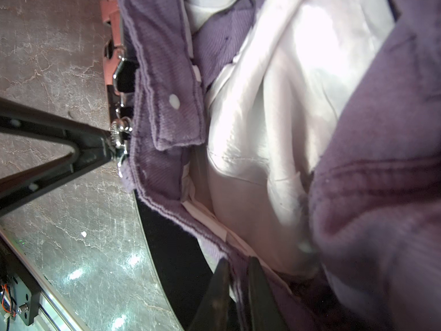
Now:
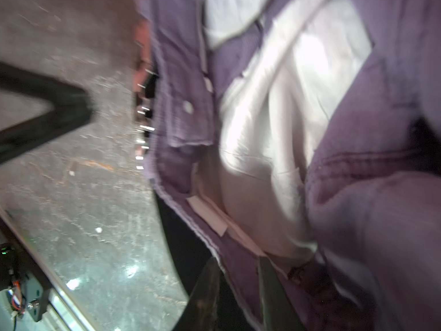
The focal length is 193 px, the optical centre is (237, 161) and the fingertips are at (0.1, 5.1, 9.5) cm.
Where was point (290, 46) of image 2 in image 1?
[288, 23]
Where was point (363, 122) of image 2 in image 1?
[384, 121]
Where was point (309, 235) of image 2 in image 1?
[311, 253]
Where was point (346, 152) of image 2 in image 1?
[362, 159]
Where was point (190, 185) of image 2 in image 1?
[180, 191]
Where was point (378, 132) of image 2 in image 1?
[404, 134]
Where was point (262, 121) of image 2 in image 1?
[255, 116]
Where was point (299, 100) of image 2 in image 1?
[299, 90]
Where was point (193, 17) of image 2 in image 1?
out of view
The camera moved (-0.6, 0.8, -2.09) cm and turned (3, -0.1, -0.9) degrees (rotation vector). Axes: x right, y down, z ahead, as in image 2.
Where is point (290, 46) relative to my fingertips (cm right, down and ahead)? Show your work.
Match in image 1: (288, 23)
Lens distortion: small
Corrected for the turn = (288, 23) rotated by (-3, 0.1, 0.9) degrees = (289, 38)
Shift in y = 38 - 46 = -8 px, too small to triangulate
Depth by eye ~ 11.5 cm
Right of the camera ~ 3.2 cm
Down from the camera ~ -6.4 cm
From the fingertips = (right, down, depth) - fingertips = (3.2, -6.4, 11.5) - (0.1, 5.1, 9.5) = (3.1, -11.5, 2.0) cm
Would the fingertips close on that exact spot? no
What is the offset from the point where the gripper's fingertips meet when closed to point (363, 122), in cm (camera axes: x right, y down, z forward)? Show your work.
Match in image 1: (384, 121)
Lens distortion: small
Corrected for the turn = (384, 121) rotated by (-3, 0.1, 0.9) degrees = (384, 134)
Shift in x = 384 - 363 = 21 px
Pixels from centre = 384 - 237 = 147 px
Depth = (focal length * move right - pixels from centre * move ahead) / shift = (193 * (-0.6) - 147 * (-2.09)) / 21 = (-115.8 - (-307.23)) / 21 = 191.43 / 21 = 9.1 cm
Right of the camera ~ 6.0 cm
Down from the camera ~ -1.7 cm
From the fingertips = (right, down, depth) - fingertips = (6.0, -1.7, 9.1) - (0.1, 5.1, 9.5) = (5.9, -6.8, -0.4) cm
Would the fingertips close on that exact spot? no
